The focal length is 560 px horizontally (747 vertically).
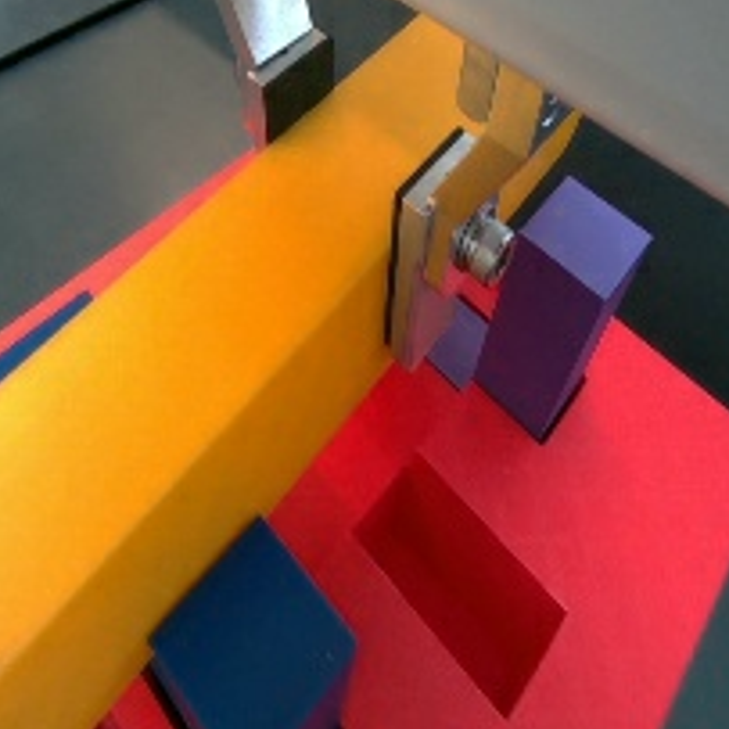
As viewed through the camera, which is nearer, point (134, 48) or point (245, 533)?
point (245, 533)

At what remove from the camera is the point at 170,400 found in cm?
9.7

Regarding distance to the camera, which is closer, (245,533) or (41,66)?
(245,533)

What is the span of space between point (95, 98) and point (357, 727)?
0.347 metres

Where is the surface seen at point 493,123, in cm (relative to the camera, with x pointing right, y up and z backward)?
(2.4, 3.3, -10.6)

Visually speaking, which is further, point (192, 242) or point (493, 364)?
point (493, 364)

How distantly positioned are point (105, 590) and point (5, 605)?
0.014 m

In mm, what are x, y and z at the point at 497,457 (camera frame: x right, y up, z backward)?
(47, -25, -202)

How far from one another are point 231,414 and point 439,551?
5.47 inches

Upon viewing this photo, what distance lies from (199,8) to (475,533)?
1.253 ft

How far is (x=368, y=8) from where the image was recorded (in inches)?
13.95

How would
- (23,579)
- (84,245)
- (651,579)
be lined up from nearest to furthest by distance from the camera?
(23,579) < (651,579) < (84,245)

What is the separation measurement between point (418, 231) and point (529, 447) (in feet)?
0.376

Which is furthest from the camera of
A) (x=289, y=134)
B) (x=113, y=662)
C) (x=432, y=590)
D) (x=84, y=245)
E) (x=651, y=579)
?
(x=84, y=245)

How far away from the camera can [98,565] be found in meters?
0.083

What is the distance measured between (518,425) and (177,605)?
13.8cm

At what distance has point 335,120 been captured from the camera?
137mm

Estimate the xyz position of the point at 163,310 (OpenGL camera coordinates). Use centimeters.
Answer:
(-3.9, 0.8, -10.7)

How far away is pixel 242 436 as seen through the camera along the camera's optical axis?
102 mm

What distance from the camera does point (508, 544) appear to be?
18.7 cm

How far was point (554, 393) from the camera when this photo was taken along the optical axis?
193 millimetres

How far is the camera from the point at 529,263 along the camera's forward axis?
179mm

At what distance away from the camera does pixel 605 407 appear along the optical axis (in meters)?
0.218
